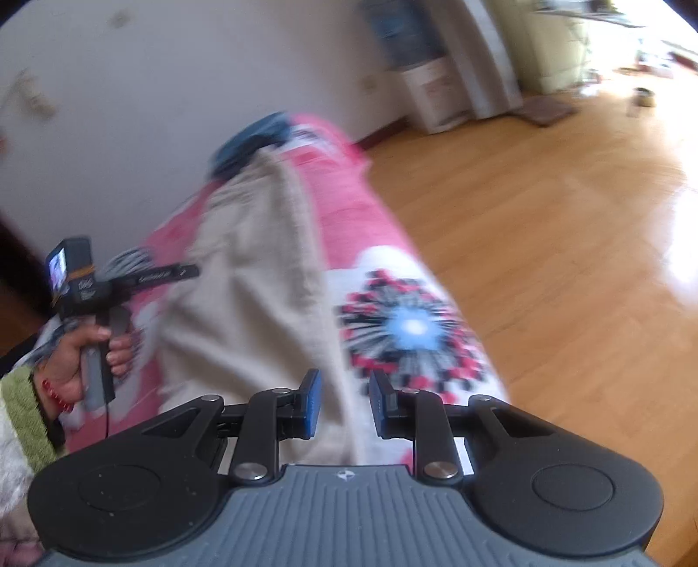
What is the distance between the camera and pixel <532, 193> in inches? 34.9 inches
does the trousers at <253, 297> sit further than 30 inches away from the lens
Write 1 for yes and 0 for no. 0
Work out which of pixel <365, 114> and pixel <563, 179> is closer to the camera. pixel <563, 179>
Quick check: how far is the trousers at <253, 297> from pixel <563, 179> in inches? 41.3 inches
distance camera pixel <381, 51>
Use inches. 48.9 inches
